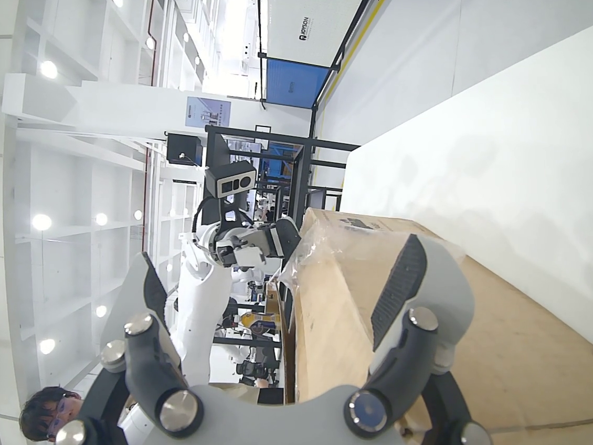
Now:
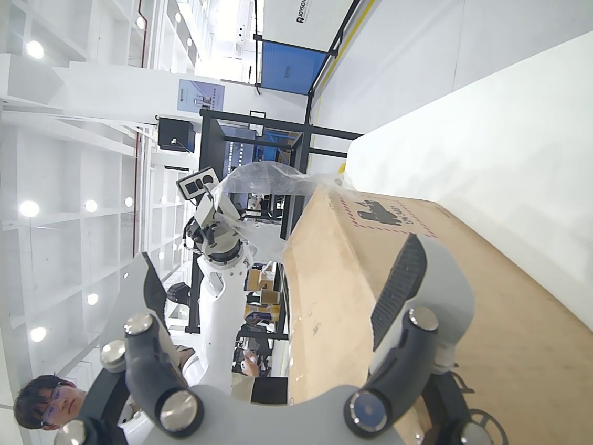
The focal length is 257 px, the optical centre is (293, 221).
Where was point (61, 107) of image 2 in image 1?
[74, 125]
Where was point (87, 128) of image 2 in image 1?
[99, 144]
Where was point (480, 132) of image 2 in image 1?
[462, 141]
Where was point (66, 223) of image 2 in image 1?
[77, 236]
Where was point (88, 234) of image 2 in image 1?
[98, 247]
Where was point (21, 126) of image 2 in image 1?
[35, 142]
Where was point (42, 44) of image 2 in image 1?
[55, 64]
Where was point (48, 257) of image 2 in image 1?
[58, 270]
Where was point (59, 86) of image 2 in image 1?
[72, 105]
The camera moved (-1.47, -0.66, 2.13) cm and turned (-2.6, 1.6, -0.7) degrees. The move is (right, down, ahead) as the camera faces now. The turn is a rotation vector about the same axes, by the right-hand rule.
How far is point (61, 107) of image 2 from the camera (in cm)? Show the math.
Same point in image 1: (74, 125)
Lens distortion: too large to triangulate
Depth ≈ 280.9 cm
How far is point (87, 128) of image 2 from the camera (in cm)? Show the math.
Same point in image 1: (99, 144)
Lens distortion: too large to triangulate
Depth ≈ 388.5 cm
